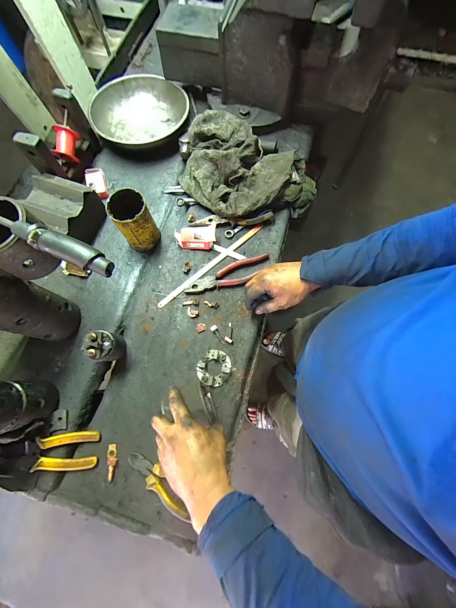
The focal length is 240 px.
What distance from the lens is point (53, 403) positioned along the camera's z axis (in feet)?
1.460

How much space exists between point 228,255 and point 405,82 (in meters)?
0.560

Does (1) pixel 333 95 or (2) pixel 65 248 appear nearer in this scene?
(2) pixel 65 248

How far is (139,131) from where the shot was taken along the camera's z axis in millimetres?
647

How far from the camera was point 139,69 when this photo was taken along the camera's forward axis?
27.46 inches

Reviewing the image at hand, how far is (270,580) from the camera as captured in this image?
230 millimetres

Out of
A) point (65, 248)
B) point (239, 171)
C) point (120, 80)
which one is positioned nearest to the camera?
point (65, 248)

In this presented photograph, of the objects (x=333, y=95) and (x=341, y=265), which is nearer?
(x=341, y=265)

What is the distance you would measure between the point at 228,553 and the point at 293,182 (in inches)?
25.43

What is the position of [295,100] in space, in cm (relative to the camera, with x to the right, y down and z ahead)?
(16.7, -50.6, 58.6)

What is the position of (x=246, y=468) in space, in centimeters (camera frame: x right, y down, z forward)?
(8.9, 79.7, 114.0)

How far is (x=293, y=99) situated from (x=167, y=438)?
783 millimetres

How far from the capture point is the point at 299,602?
0.217 m

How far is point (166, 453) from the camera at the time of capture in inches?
13.35

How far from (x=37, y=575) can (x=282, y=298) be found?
1681 millimetres

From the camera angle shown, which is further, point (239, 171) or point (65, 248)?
point (239, 171)

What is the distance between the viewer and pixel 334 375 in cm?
26.0

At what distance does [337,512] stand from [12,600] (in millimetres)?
1610

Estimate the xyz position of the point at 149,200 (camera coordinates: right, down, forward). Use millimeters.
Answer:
(-194, -255, 580)

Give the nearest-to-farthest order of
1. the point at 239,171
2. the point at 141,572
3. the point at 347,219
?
the point at 239,171, the point at 141,572, the point at 347,219

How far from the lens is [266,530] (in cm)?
26.6

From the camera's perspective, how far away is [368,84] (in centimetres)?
52.0

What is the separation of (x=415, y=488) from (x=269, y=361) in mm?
1091
